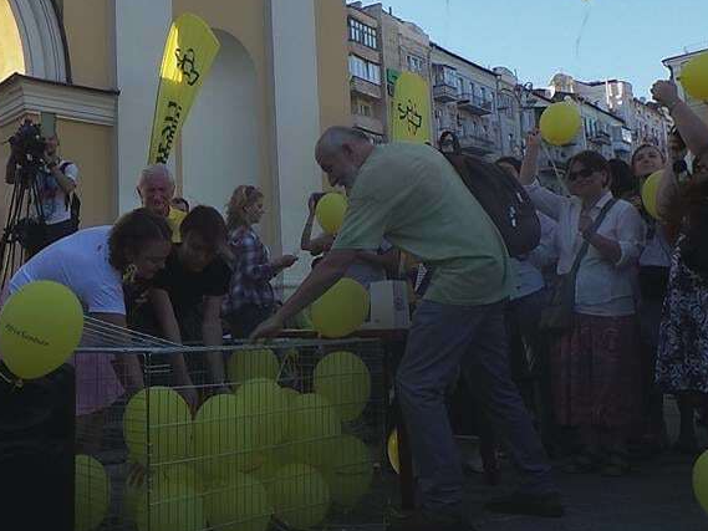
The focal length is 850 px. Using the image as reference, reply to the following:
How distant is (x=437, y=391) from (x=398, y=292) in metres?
0.81

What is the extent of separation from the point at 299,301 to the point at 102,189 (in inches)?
217

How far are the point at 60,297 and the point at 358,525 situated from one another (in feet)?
5.76

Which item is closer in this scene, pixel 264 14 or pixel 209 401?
pixel 209 401

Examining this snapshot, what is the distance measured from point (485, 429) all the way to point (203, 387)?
1.95 metres

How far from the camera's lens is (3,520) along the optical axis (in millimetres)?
2720

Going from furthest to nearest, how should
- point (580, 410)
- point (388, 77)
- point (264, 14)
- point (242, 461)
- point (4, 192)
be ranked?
point (388, 77) > point (264, 14) > point (4, 192) > point (580, 410) > point (242, 461)

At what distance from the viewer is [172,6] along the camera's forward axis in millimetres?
9127

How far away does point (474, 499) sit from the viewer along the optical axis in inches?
170

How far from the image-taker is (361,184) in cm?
357

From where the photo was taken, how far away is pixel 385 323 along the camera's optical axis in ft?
13.7

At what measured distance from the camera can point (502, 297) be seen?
377cm

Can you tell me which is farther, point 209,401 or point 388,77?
point 388,77

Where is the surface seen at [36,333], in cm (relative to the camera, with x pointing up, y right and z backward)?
(-22, -101, -266)

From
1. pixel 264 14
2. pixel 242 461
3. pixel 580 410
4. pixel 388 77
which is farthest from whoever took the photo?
pixel 388 77

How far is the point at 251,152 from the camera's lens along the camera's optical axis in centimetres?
1026

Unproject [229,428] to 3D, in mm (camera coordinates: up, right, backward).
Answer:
(-625, -480, -3263)

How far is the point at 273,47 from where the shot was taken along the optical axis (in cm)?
1023

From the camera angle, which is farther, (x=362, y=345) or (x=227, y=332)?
(x=227, y=332)

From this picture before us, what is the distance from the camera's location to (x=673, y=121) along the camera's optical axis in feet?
12.4

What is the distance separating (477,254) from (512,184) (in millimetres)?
850

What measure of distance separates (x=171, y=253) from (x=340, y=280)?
944 mm

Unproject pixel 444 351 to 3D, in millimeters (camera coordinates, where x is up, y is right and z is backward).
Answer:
(-358, 376, -3624)
